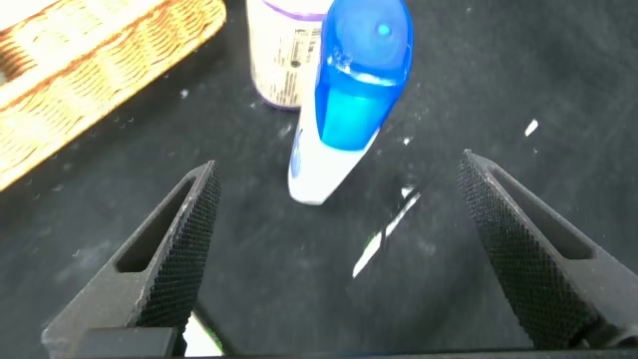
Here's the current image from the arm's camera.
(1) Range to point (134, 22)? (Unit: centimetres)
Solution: 20.8 centimeters.
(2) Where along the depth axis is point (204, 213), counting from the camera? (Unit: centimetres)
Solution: 10.5 centimeters.
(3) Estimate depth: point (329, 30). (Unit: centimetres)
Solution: 11.0 centimeters.
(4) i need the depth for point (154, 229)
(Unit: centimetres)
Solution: 8.7 centimeters.
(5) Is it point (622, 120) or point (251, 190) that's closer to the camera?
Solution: Point (251, 190).
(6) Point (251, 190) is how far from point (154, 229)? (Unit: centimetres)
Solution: 16.6 centimeters.
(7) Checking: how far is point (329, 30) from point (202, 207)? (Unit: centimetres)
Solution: 7.3 centimeters.
